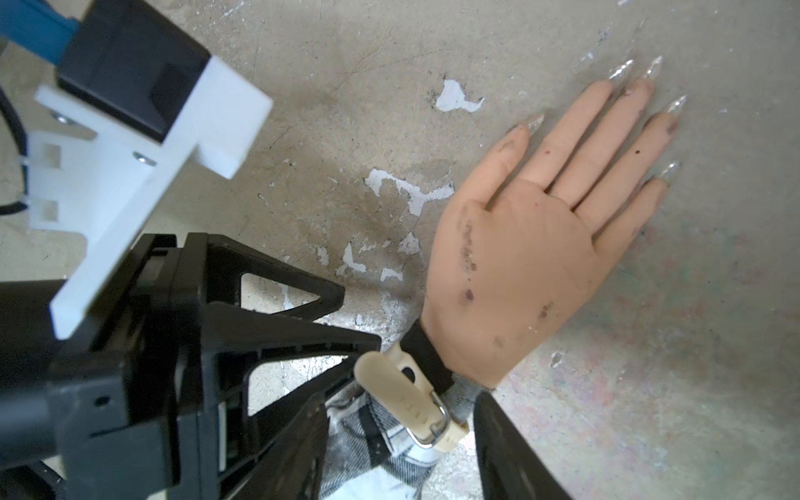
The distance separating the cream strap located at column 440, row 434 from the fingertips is 4.3 cm.
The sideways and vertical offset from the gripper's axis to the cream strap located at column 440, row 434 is 1.8 cm to the right and 3.6 cm down.
